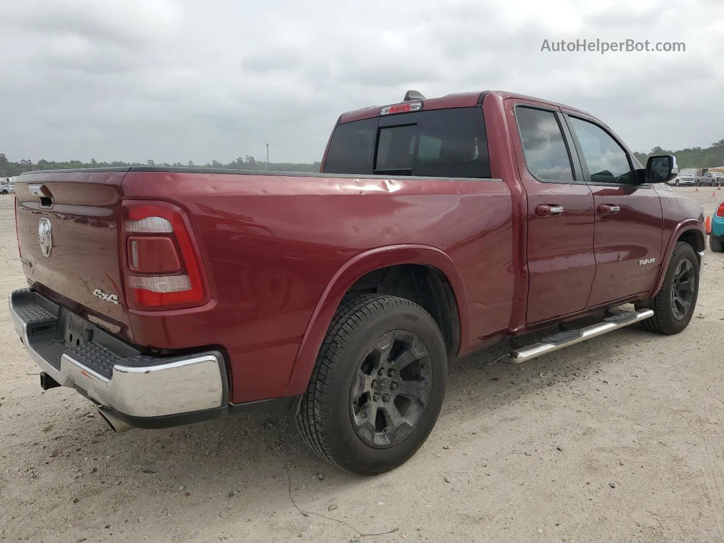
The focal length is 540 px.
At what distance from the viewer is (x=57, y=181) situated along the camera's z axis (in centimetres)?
230

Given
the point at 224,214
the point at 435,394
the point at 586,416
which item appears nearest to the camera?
the point at 224,214

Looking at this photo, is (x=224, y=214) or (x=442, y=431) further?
(x=442, y=431)

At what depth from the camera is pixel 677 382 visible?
3812 millimetres

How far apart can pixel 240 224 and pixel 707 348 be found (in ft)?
14.0

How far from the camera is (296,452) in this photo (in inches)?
114

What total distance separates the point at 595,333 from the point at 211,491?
2.74m

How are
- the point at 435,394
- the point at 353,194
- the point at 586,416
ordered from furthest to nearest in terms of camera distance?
the point at 586,416 > the point at 435,394 > the point at 353,194

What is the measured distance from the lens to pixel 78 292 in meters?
2.31

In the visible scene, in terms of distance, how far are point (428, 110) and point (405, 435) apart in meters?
2.09

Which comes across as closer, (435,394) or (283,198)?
(283,198)

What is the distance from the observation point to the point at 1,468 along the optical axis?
8.94ft

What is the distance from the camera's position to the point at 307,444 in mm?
2539

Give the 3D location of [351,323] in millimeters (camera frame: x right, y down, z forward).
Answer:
(-47, 233, 2408)

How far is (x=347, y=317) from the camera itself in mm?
2424

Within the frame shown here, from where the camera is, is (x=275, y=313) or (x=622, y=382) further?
(x=622, y=382)

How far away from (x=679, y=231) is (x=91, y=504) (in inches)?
187

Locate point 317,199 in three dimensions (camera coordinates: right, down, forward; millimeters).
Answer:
(-187, -297, 2244)

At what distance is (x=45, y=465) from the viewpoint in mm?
2746

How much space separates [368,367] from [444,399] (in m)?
1.14

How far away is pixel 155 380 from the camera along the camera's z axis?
1901 mm

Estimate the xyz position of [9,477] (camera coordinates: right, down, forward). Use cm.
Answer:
(-172, 101, 265)

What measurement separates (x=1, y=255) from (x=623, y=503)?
10204 millimetres
